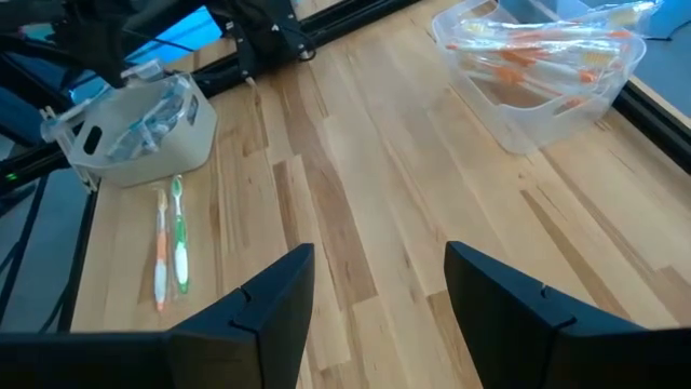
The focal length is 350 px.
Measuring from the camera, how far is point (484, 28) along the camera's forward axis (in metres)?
0.414

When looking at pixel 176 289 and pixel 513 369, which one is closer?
pixel 513 369

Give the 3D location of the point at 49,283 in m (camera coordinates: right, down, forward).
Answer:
(-1.499, 0.441, 1.708)

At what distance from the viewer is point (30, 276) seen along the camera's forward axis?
1.781 m

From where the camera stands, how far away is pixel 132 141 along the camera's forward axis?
0.516 metres

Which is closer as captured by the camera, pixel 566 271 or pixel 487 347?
pixel 487 347

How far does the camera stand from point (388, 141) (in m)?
0.461

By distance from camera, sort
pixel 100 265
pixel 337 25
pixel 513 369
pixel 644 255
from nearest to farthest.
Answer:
pixel 513 369
pixel 644 255
pixel 100 265
pixel 337 25

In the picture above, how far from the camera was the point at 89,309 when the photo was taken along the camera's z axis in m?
0.463

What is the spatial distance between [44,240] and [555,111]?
2476 mm

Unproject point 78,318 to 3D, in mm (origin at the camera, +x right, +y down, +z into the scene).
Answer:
(-365, 165, 460)

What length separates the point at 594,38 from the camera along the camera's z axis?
0.322 metres

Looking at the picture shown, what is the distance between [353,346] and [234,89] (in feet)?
1.611

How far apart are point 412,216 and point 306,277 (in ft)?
1.035

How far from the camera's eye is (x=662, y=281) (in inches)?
11.54

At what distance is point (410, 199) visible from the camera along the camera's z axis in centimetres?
40.5

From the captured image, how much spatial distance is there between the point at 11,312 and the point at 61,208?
0.595 m

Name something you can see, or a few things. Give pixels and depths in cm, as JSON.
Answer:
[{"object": "orange-brush bin", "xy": [540, 75], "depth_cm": 36.0}]
